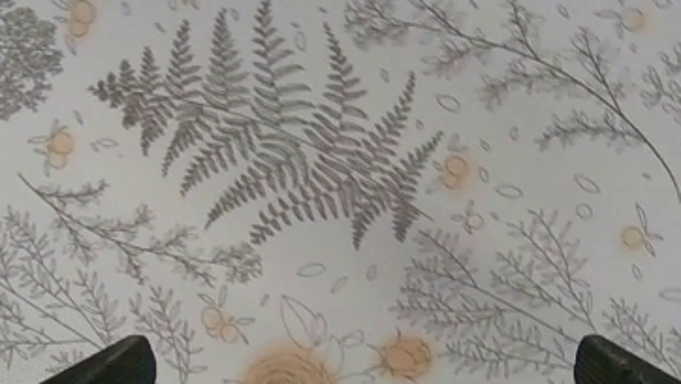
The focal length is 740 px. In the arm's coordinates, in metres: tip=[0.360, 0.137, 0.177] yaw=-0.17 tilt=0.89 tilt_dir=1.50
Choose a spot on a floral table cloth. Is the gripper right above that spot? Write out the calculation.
Floral table cloth: pixel (371, 98)
Going straight down, the gripper lands at: (417, 306)
Offset right in the image ≈ -0.020 m
Offset up in the image ≈ 0.088 m
Image right, in the arm's axes = (cos(yaw), sin(yaw)) = (cos(-0.17), sin(-0.17)) = (0.986, -0.169)
Image up, in the arm's axes = (-sin(yaw), cos(yaw)) = (0.169, 0.986)
Move = offset right * image right + offset up * image up = -0.020 * (0.986, -0.169) + 0.088 * (0.169, 0.986) = (-0.005, 0.090) m
Target = tip + move = (0.360, 0.137) + (-0.005, 0.090) = (0.355, 0.227) m
Length of the move = sqrt((-0.005)^2 + 0.090^2) = 0.090 m
Lined up (within 0.02 m)? 0.090 >= 0.02, so no
